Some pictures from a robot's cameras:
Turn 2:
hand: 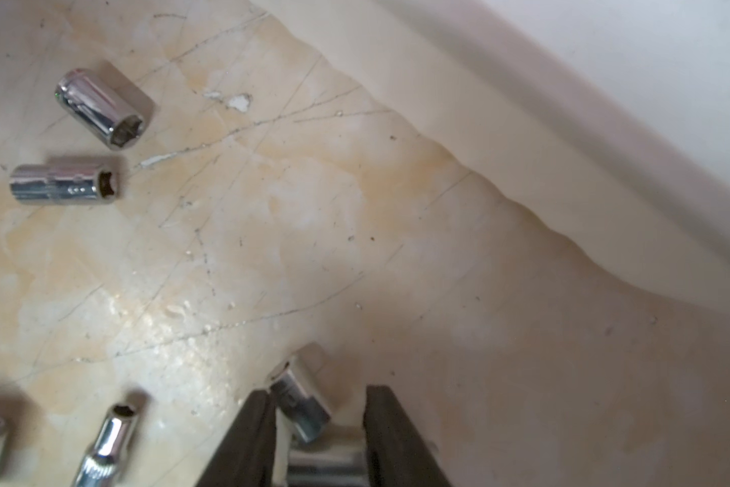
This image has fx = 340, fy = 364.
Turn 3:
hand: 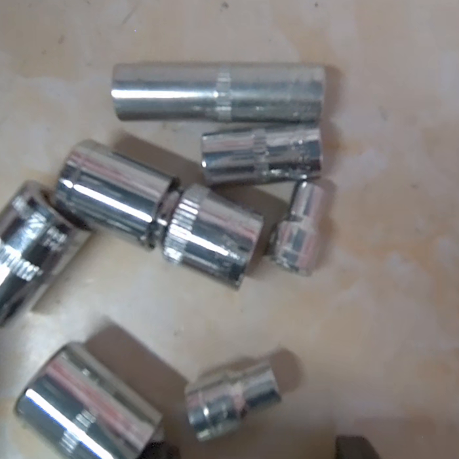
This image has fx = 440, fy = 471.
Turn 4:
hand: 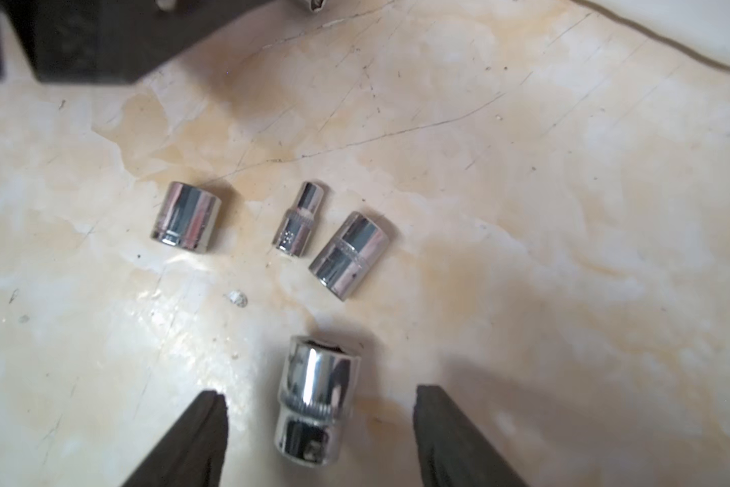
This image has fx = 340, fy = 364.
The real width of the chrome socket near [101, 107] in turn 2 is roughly 1.3 centimeters.
